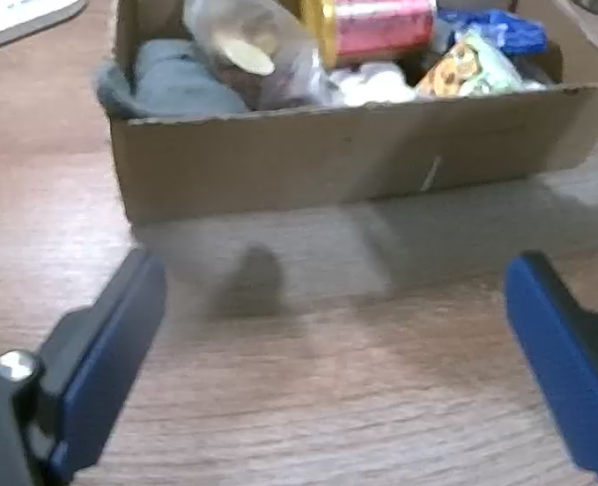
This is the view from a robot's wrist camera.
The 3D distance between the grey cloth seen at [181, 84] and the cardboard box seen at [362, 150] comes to 0.08 m.
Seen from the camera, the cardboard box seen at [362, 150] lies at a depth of 0.23 m.
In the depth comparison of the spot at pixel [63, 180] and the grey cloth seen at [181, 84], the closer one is the grey cloth seen at [181, 84].
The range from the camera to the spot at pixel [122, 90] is 0.19 m.
